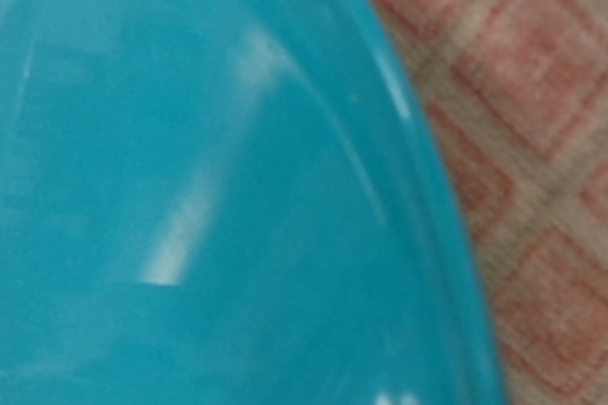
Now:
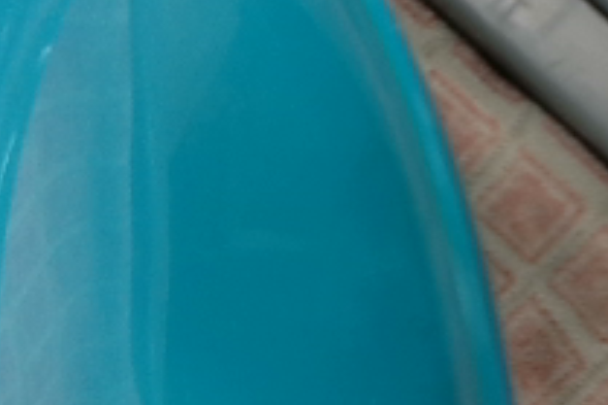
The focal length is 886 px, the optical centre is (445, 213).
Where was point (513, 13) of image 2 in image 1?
out of view
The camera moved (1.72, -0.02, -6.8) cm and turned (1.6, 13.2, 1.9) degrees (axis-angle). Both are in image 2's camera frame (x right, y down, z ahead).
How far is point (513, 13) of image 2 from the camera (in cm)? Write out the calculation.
Match in image 1: out of view, so can't triangulate
Depth by eye ≈ 14.9 cm
